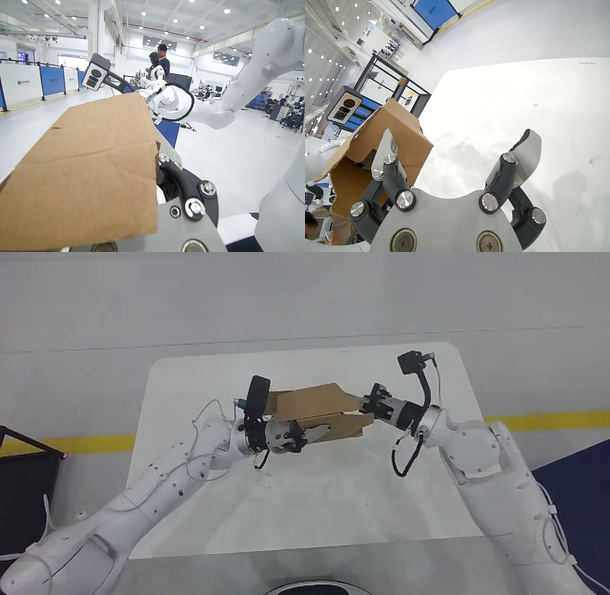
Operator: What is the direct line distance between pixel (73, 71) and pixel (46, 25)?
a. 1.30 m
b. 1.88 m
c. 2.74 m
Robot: c
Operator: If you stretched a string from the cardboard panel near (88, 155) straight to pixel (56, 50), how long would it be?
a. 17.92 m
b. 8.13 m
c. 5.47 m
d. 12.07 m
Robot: b
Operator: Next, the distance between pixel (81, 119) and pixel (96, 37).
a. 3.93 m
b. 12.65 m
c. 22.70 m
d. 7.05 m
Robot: d
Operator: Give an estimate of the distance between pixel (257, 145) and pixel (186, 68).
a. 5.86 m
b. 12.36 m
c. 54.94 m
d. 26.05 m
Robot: a
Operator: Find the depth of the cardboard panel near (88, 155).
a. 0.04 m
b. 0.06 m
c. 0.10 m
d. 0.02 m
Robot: b
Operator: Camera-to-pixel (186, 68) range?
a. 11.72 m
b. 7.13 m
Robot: b
